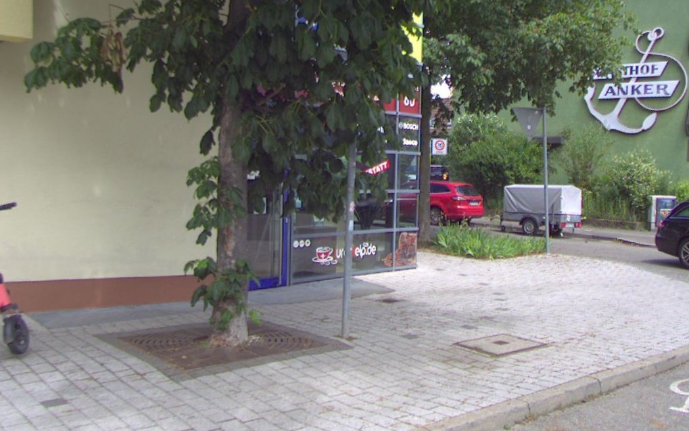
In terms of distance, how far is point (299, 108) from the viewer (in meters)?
6.67

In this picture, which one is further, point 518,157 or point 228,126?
point 518,157

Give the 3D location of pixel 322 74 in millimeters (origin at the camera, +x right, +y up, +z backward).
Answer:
(-175, 1100, -5408)

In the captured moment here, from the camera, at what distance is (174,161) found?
837 centimetres

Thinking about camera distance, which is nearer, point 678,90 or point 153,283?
point 153,283

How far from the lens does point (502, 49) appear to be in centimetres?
1418

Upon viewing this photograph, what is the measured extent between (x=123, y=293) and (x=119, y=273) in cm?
23

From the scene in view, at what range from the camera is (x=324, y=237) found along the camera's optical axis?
35.4ft

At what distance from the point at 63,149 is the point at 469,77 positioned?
30.6ft

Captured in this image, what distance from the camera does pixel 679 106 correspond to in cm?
2543

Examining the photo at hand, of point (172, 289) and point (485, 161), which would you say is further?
point (485, 161)

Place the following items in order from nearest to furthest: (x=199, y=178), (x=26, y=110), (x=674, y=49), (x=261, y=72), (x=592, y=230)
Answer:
(x=261, y=72) < (x=199, y=178) < (x=26, y=110) < (x=592, y=230) < (x=674, y=49)

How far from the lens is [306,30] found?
5.02m

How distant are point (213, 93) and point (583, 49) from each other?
33.2 ft

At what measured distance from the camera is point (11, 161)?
7.15 m

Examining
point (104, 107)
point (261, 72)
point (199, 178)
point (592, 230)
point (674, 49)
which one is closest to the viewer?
point (261, 72)

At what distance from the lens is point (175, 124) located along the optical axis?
329 inches

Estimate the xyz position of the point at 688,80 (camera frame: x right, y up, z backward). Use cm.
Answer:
(1302, 491, -2518)

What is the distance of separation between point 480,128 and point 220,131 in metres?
22.9

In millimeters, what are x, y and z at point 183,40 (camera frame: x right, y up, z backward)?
(-1578, 1646, -6528)

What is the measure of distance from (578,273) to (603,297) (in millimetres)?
2234

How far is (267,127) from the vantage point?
6.02 metres

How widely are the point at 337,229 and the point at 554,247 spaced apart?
6.92 m
